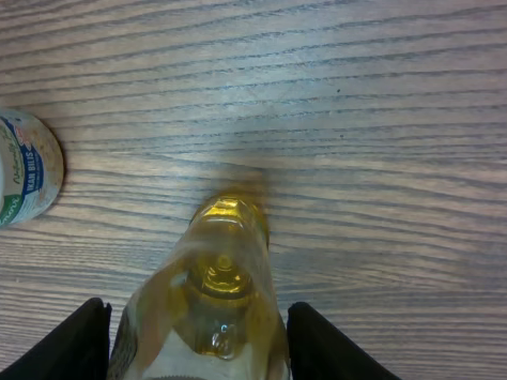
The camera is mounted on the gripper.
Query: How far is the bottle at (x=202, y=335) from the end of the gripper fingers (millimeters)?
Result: Approx. 21 mm.
